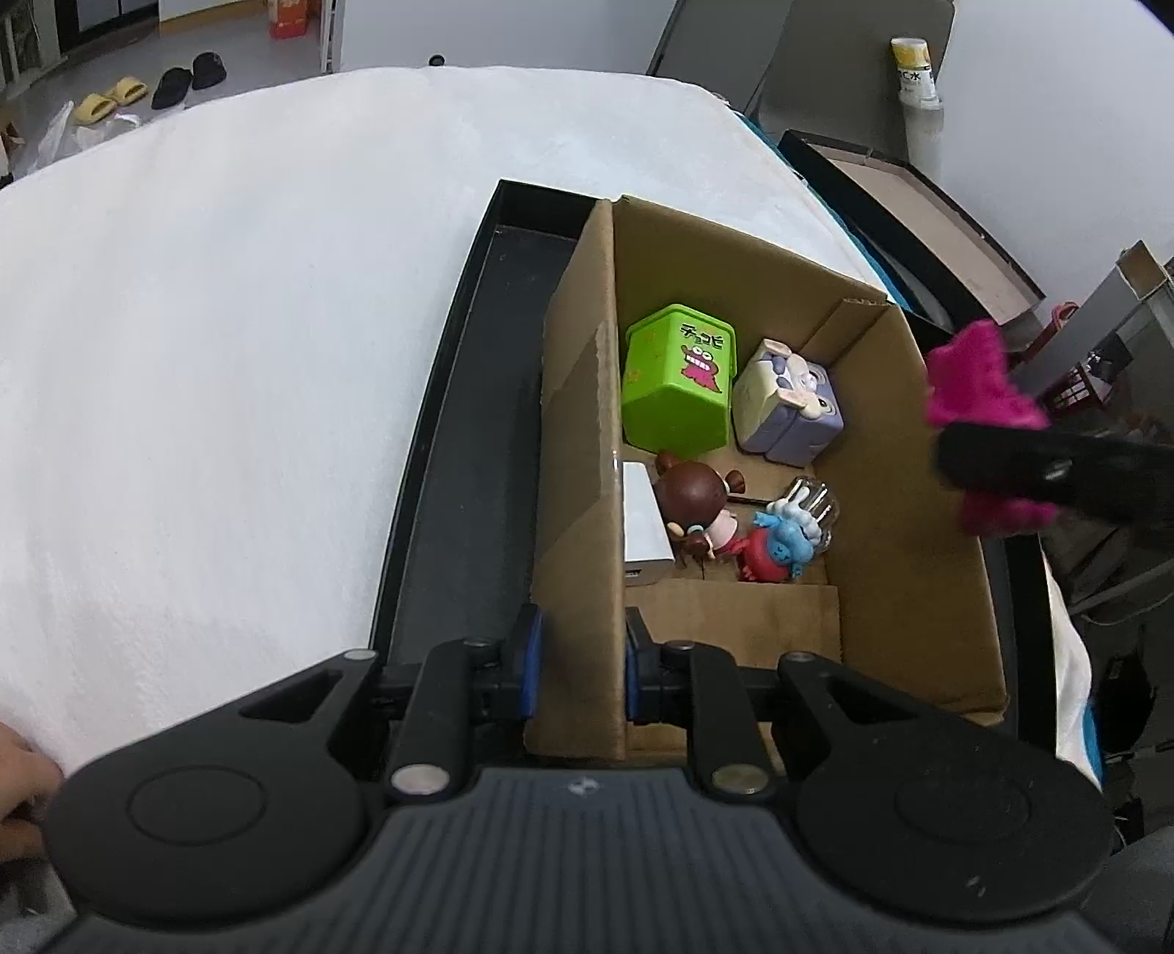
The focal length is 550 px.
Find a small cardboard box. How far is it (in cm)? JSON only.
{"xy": [899, 597], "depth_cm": 20.0}
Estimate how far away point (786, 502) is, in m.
0.25
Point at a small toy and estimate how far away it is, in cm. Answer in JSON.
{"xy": [679, 372], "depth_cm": 22.0}
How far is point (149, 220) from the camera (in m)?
0.26
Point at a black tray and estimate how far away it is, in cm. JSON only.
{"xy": [458, 558], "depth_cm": 22.1}
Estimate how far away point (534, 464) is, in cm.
24.9
